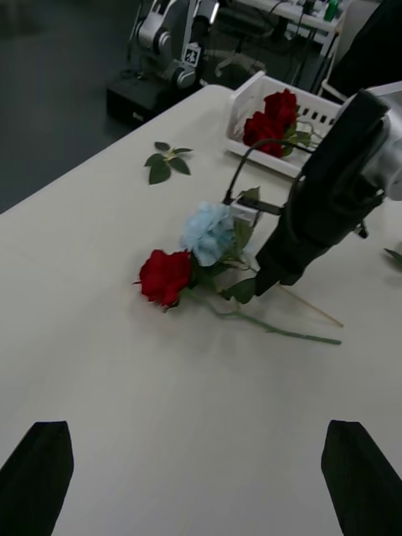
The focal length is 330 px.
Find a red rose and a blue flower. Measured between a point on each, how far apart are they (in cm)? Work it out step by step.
Red rose: pixel (162, 278), depth ≈ 42.1 cm
Blue flower: pixel (208, 233), depth ≈ 45.7 cm
Gap in the image plane ≈ 8.6 cm
Depth gap = 45.7 − 42.1 = 3.6 cm
Distance = √(gap in the image plane² + depth gap²) = √(8.6² + 3.6²) = 9.3 cm
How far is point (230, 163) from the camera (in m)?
0.75
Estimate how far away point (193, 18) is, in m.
1.81
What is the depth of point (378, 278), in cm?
60.2
